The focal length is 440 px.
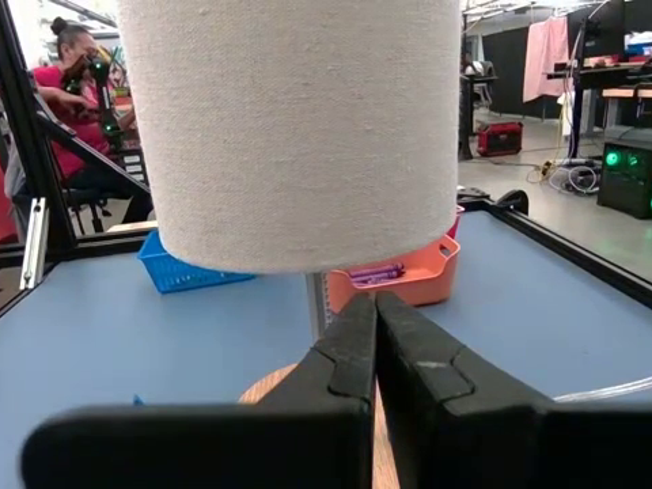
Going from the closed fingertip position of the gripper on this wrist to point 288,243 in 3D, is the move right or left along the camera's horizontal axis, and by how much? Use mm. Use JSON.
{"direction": "left", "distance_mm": 25}

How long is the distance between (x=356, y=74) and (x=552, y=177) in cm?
435.6

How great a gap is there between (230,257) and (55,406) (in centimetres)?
31.1

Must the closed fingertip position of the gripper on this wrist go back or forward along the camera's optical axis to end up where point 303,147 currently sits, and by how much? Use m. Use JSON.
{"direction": "forward", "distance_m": 0.048}

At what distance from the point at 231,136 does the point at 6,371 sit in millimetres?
429

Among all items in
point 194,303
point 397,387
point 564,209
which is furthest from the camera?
point 564,209

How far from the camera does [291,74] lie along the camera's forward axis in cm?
14.9

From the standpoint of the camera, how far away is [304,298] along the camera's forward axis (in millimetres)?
533

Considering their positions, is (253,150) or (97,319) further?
(97,319)

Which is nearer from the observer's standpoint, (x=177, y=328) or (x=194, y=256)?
(x=194, y=256)

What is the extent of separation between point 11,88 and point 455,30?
2.323 feet

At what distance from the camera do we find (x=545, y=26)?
167.86 inches

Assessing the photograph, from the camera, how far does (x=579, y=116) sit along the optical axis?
355.6cm

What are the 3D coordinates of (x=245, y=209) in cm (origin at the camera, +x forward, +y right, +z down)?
(16.7, -3.0, -1.3)

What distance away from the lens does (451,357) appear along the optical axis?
72 millimetres

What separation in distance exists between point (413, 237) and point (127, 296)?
499 mm

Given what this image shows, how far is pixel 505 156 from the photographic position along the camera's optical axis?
495.9cm

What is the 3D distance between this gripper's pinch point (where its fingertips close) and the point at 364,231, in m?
0.066

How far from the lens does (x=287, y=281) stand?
580mm

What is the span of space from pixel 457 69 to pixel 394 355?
144mm

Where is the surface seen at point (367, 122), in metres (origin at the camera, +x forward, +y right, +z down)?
(0.159, 0.015, -0.044)

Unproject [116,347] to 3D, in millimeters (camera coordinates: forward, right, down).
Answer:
(463, -218, 107)

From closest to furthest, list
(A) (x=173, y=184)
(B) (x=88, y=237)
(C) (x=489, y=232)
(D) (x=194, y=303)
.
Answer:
1. (A) (x=173, y=184)
2. (D) (x=194, y=303)
3. (C) (x=489, y=232)
4. (B) (x=88, y=237)

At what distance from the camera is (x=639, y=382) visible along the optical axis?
0.341 meters

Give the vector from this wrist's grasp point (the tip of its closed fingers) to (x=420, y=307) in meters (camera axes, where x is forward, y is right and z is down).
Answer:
(0.376, 0.092, 0.051)

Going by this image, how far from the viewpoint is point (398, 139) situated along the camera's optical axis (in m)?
0.166
